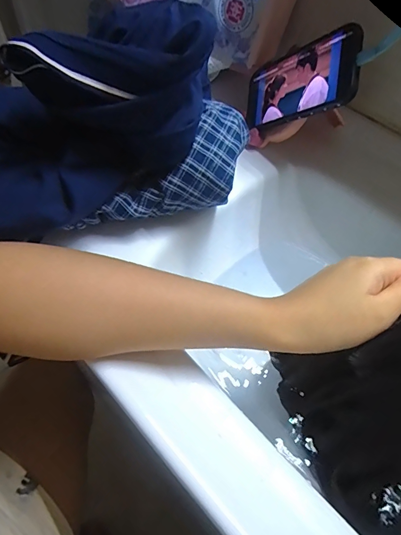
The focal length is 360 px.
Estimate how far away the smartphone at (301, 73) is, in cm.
39.7
